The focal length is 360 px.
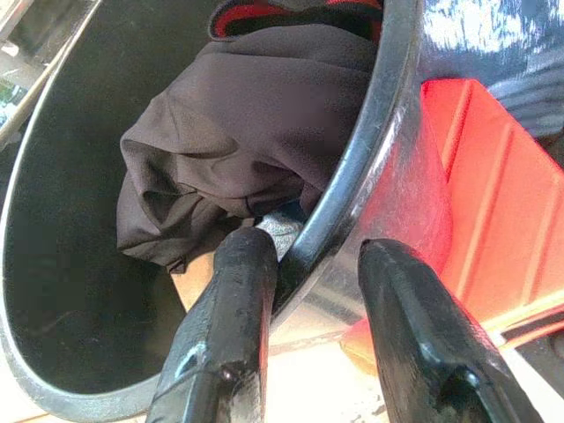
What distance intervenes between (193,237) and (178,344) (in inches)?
8.74

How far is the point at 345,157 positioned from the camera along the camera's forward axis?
0.104 metres

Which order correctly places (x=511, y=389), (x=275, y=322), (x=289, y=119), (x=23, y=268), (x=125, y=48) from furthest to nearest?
(x=125, y=48) → (x=23, y=268) → (x=289, y=119) → (x=275, y=322) → (x=511, y=389)

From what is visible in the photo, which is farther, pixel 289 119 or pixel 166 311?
pixel 166 311

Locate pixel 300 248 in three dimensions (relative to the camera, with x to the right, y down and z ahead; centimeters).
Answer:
(0.5, 1.0, 10.2)

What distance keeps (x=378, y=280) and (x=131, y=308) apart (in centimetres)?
22.7

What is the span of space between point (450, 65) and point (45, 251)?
0.464 meters

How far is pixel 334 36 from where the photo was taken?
159 millimetres

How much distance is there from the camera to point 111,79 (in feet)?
0.954

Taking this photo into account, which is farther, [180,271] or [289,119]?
[180,271]

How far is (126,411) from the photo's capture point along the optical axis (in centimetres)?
12.0

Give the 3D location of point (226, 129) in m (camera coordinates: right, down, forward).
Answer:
(-0.029, -0.042, 0.177)

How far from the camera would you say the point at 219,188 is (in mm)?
222

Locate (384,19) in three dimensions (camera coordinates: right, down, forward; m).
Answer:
(0.032, -0.062, 0.113)

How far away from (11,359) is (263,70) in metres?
0.186

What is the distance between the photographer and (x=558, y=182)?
0.316 m

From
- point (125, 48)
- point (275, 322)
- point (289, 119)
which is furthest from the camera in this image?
point (125, 48)

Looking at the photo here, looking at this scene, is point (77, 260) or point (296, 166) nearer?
point (296, 166)

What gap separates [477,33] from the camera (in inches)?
15.67

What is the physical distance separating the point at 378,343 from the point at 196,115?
0.156m

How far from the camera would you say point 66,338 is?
20.7 cm

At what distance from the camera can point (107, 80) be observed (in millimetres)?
289

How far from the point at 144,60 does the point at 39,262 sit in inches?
7.06
